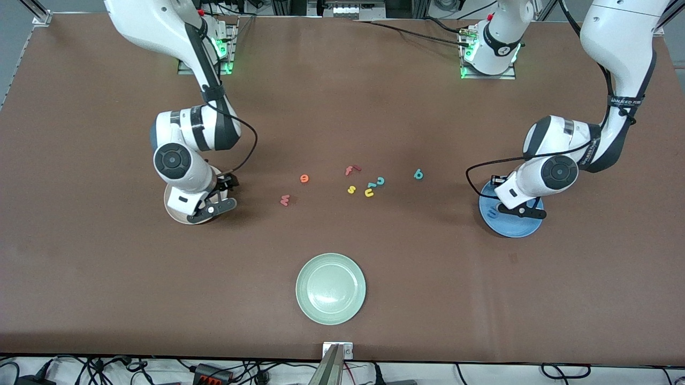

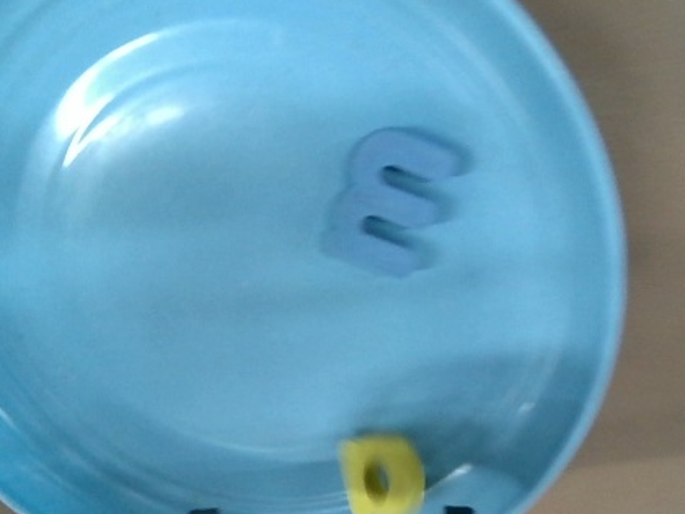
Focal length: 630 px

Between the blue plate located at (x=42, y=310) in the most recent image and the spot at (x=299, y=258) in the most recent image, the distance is 7.9 cm.
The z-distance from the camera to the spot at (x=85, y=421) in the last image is 19.9 cm.
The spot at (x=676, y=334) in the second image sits 17.3 cm from the camera.
